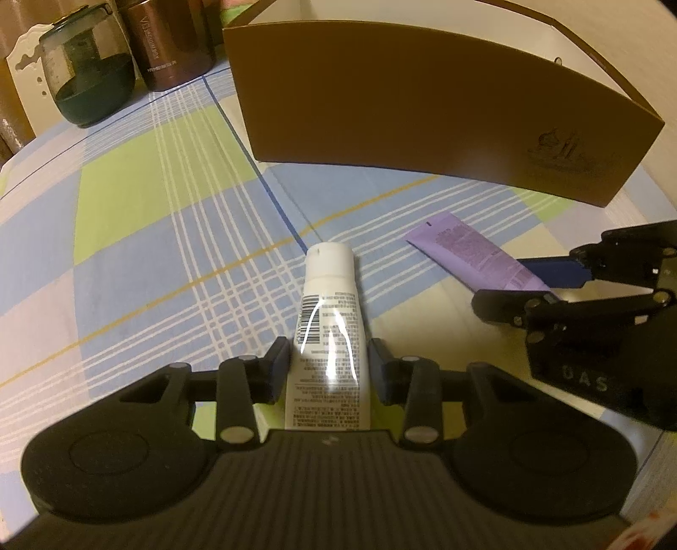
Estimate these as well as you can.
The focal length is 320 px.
- Distance of the point at x=473, y=216 from the lens (millimetres)?
- ~212mm
- Any idea how far the point at x=366, y=71 is from the point at x=473, y=216 (millimetres)?
- ~126mm
- From this vantage point, how far off is the point at x=78, y=120 (millimetres)?
- ~283mm
- For the log: distance between the point at x=389, y=58 and the point at x=78, y=120 (millimetres)?
- ~396mm
- closest to cam between the point at x=286, y=168 and the point at x=263, y=415?
- The point at x=263, y=415
- Check: the point at x=374, y=63 nearer than 200mm to camera?
- Yep
- How far is the point at x=389, y=58 from me, looking through this camera (millimetres)?
- ~152mm
- I want to know how far the point at x=366, y=71 is from the camera. In millimetres, please.
- ~162mm
